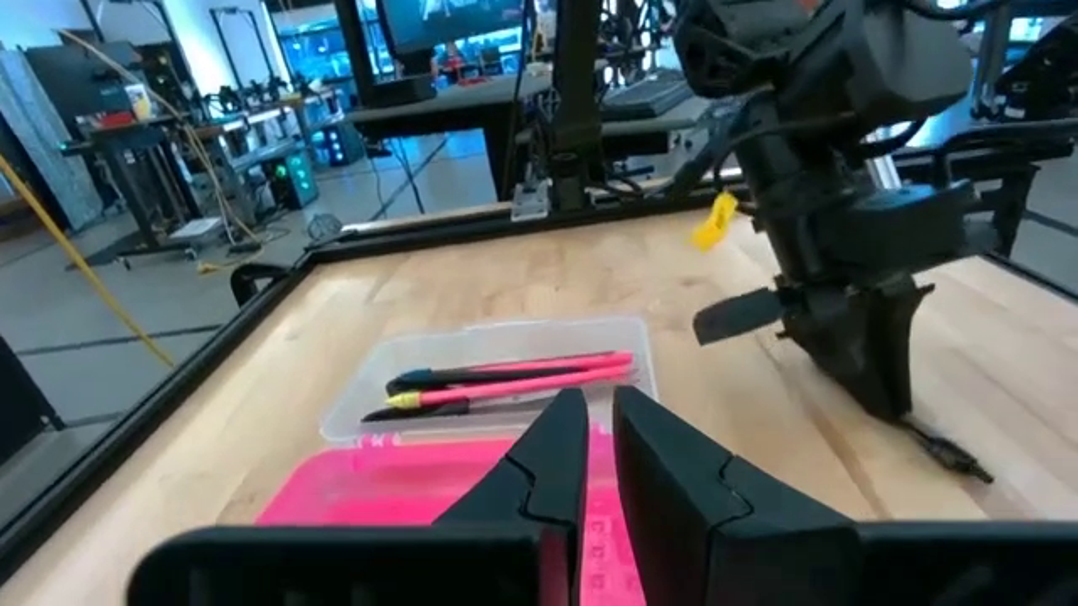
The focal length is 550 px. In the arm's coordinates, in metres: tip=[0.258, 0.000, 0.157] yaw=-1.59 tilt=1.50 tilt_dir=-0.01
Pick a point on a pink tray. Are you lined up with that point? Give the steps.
Pink tray: pixel (376, 485)
Going straight down, the gripper lands: below the picture
Gap right in the picture ≈ -0.133 m
Gap up in the picture ≈ 0.159 m
Picture right, in the arm's axes = (cos(yaw), sin(yaw)) = (cos(-1.59), sin(-1.59)) = (-0.019, -1.000)
Picture up, in the arm's axes = (-sin(yaw), cos(yaw)) = (1.000, -0.019)
Move = gap right × picture right + gap up × picture up = -0.133 × (-0.019, -1.000) + 0.159 × (1.000, -0.019) = (0.162, 0.130) m
New position = tip + move = (0.258, 0.000) + (0.162, 0.130) = (0.420, 0.130) m
Distance to move = √(0.162² + 0.130²) = 0.208 m
Lined up (within 0.02 m)? 0.208 ≥ 0.02, so no
